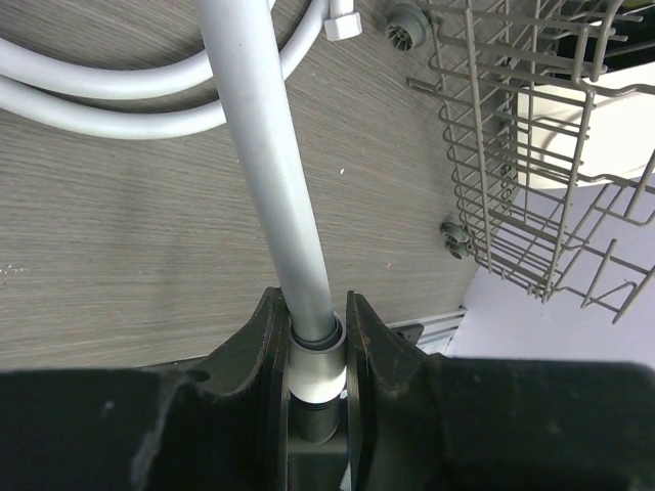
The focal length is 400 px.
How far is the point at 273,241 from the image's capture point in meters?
0.108

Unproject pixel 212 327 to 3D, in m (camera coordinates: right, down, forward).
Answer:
(-0.099, 0.068, 0.342)

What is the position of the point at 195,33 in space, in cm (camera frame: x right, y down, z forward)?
(-7.5, -12.1, 22.5)

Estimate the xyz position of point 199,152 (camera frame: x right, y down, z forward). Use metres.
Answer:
(-0.084, -0.062, 0.260)

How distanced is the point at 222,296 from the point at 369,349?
263mm

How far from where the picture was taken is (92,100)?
0.203m

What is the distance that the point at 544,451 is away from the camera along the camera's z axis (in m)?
0.030

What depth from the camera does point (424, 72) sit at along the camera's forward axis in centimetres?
38.8

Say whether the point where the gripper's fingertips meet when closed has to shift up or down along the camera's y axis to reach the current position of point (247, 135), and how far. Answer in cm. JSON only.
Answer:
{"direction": "up", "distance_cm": 4.4}

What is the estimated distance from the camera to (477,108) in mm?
317

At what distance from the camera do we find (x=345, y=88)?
32.6cm

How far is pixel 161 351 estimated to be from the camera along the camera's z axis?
313 millimetres

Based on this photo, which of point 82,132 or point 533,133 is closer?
point 82,132

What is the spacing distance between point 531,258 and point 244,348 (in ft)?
2.003

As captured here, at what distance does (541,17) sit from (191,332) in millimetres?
491

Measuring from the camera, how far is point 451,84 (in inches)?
16.02

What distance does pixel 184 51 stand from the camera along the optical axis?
225 millimetres

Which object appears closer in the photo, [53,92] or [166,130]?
[53,92]

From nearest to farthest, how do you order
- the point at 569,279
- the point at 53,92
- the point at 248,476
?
the point at 248,476
the point at 53,92
the point at 569,279

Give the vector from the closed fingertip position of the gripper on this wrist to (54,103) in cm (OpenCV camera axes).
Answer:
(-12.4, -8.5, 3.5)

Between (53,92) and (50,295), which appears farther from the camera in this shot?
(50,295)

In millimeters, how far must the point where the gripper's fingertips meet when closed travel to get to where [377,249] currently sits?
334

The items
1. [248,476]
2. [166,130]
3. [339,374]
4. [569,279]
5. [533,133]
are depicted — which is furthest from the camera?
[569,279]

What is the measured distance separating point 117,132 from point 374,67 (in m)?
0.218

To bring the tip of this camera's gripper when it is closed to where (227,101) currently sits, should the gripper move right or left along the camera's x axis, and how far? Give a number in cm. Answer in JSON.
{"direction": "left", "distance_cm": 1.9}

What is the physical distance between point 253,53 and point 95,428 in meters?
0.075

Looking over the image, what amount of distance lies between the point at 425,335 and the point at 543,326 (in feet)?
0.778
